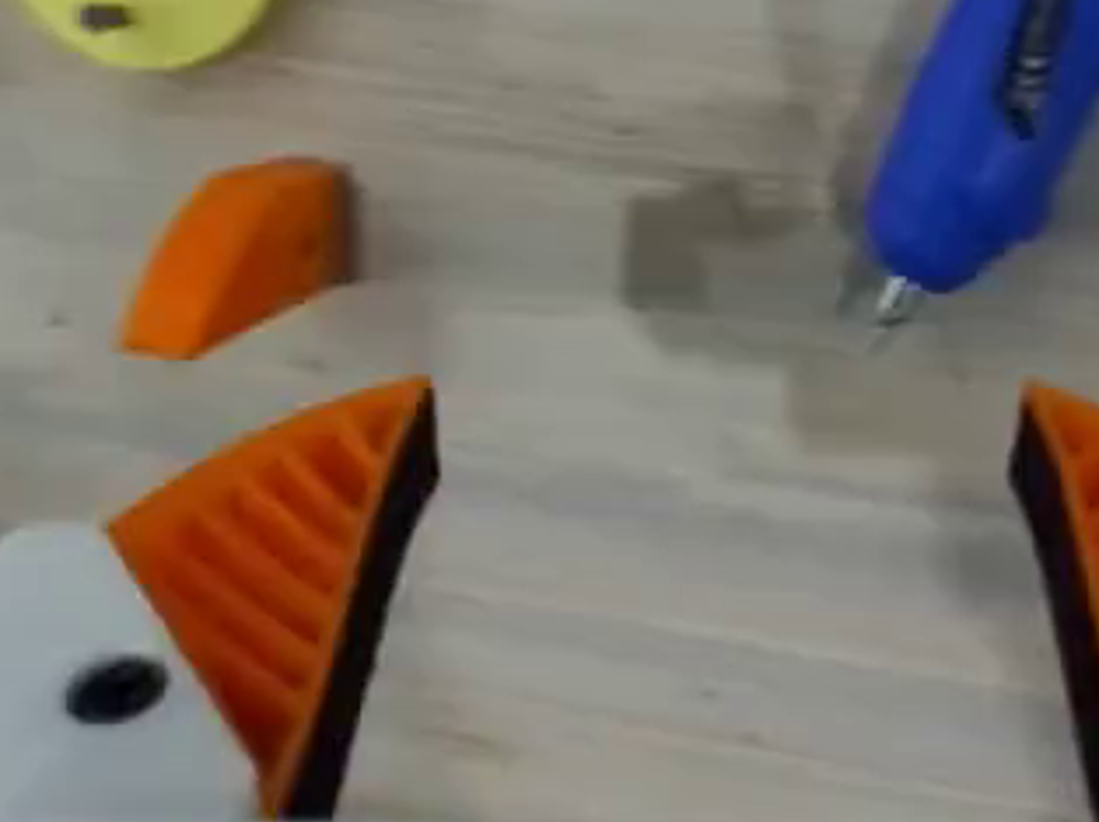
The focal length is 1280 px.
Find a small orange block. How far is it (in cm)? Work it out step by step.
Location: (253, 253)
Edges: (197, 189), (265, 320)
Apparent size = sqrt((265 - 197)**2 + (320 - 189)**2) = 148 px
True size ~ 3.9 cm
Depth = focal length * true size / apparent size = 1280 * 3.9 / 148 = 33.7 cm
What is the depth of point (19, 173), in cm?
40.2
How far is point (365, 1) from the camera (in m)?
0.38
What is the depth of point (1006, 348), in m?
0.38
